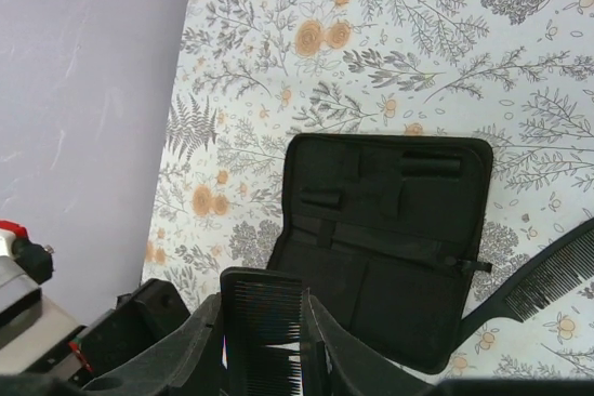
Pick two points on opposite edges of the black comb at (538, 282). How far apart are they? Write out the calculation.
Real span: about 3.5 cm
Edge pixels: (526, 264), (551, 302)
Apparent span = sqrt((551 - 526)^2 + (302 - 264)^2) = 45 px
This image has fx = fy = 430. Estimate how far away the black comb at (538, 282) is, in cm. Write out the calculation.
Distance = focal length * real span / apparent span = 430 * 3.5 / 45 = 33.4 cm
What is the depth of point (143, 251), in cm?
78.8
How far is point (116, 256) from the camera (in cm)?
75.3
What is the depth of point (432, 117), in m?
0.395
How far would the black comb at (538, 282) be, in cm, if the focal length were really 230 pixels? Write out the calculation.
Distance = focal length * real span / apparent span = 230 * 3.5 / 45 = 17.9 cm
